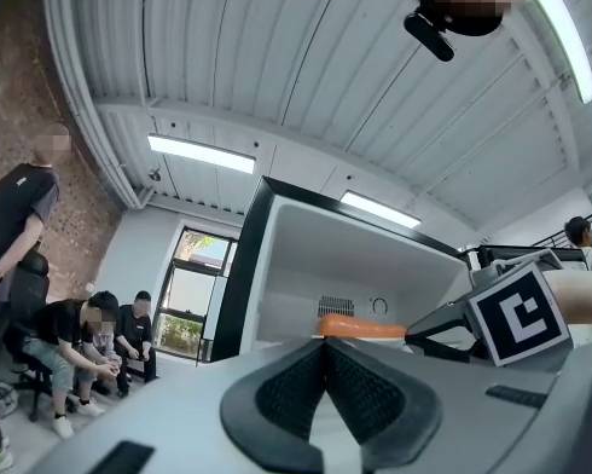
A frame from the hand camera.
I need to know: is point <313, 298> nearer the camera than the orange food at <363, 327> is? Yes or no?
No
